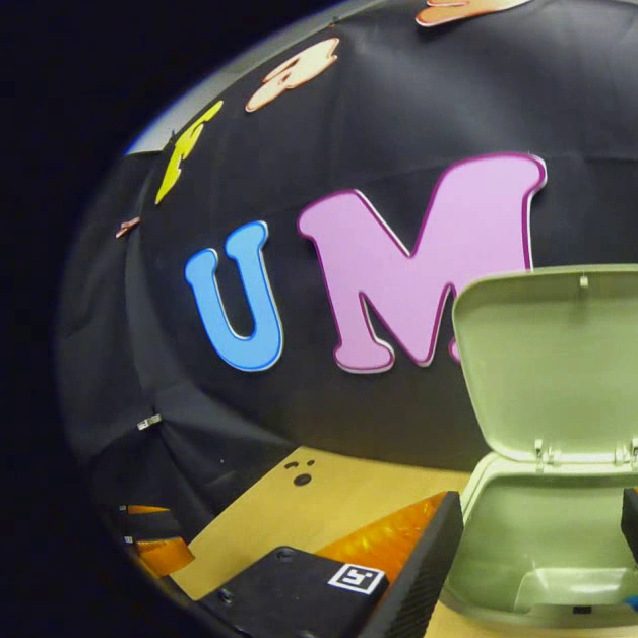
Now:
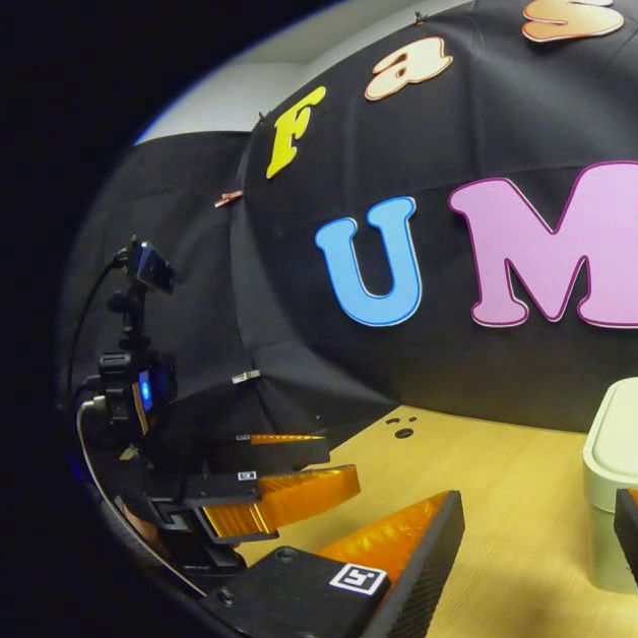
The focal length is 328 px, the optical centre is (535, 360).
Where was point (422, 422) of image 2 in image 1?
[320, 466]
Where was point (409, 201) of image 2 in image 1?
[262, 226]
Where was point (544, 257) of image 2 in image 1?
[402, 287]
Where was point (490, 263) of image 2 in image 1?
[344, 298]
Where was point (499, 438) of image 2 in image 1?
[396, 484]
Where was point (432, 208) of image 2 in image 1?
[284, 233]
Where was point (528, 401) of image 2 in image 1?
[417, 446]
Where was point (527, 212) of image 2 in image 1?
[380, 232]
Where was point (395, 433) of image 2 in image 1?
[294, 479]
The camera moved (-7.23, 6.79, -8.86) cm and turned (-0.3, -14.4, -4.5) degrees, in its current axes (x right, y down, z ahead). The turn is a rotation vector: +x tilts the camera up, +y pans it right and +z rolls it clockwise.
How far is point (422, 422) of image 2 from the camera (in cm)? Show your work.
In image 1: (320, 466)
Lens distortion: too large to triangulate
Depth by eye ≈ 86.4 cm
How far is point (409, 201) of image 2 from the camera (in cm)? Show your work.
In image 1: (262, 226)
Lens distortion: too large to triangulate
Depth by eye ≈ 50.6 cm
